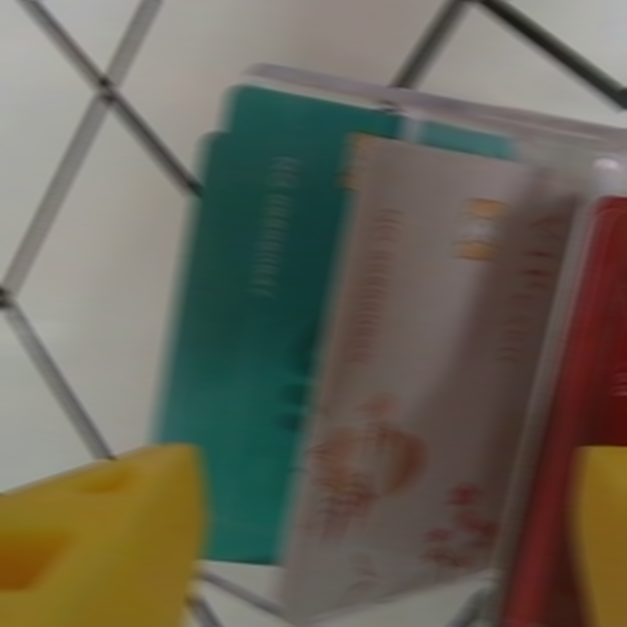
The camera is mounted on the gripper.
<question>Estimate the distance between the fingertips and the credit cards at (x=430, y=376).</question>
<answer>approx. 0.038 m</answer>
